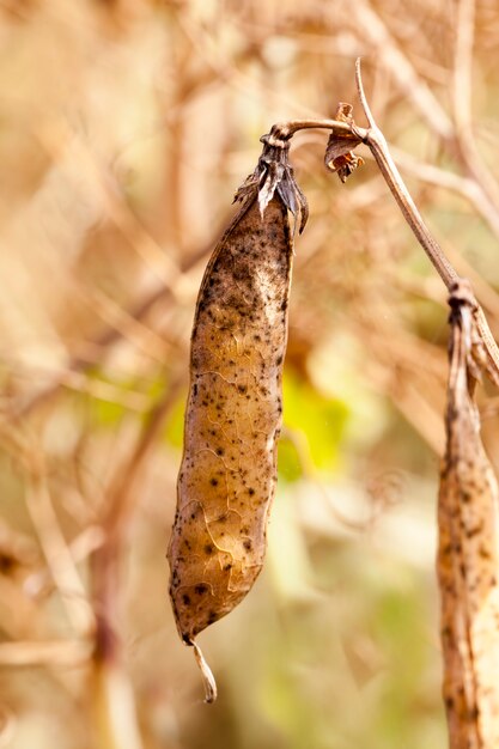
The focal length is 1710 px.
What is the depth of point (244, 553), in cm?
23.8
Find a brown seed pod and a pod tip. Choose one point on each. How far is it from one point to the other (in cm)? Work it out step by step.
Brown seed pod: pixel (235, 401), depth ~ 23.6 cm
Pod tip: pixel (205, 674), depth ~ 23.8 cm
Difference across the image ~ 3.8 cm
Depth difference = 23.8 - 23.6 = 0.2 cm
Distance = sqrt(difference across the image**2 + depth difference**2) = sqrt(3.8**2 + 0.2**2) = 3.8 cm
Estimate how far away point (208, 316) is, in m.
0.238
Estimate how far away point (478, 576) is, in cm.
21.8
